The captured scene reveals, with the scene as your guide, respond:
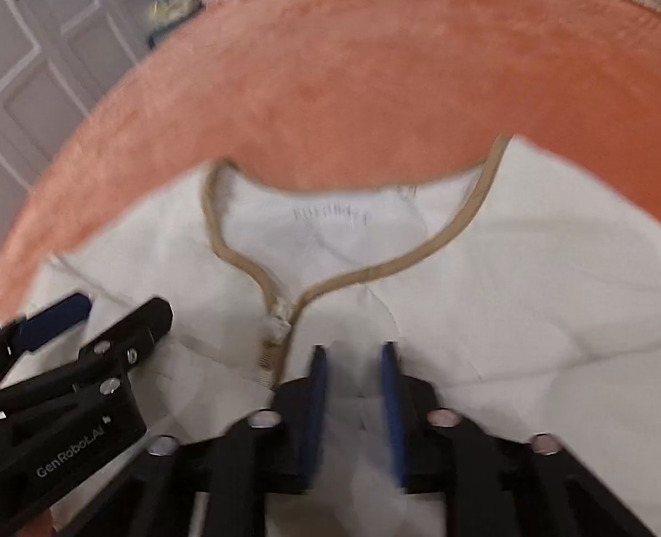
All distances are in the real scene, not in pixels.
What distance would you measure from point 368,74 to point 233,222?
193 millimetres

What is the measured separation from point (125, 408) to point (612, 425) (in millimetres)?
154

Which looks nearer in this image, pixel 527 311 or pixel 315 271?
pixel 527 311

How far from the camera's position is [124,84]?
60.8 cm

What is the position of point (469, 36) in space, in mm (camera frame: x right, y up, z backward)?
(141, 243, -273)

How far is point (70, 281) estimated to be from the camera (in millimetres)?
207

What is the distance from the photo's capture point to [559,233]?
0.112 meters

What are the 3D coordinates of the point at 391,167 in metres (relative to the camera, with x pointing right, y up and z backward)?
(0.037, 0.062, -0.201)

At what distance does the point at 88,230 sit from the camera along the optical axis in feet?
0.960

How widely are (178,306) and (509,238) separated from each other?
16.0 cm

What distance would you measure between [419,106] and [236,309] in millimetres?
191

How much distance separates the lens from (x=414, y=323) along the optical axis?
0.124 m

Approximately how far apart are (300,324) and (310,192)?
100 mm

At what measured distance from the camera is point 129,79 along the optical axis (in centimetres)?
62.2

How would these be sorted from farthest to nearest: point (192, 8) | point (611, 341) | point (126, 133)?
point (192, 8) → point (126, 133) → point (611, 341)

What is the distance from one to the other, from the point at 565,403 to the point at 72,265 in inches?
12.59

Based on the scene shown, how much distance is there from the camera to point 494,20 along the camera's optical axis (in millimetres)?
288

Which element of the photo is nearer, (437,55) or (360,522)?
(360,522)

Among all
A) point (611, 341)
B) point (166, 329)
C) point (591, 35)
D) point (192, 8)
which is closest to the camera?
point (611, 341)

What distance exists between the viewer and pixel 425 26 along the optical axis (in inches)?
12.21

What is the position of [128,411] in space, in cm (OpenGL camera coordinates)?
(-6.3, -4.4, -8.5)

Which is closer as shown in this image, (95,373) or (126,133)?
(95,373)

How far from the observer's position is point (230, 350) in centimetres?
14.6
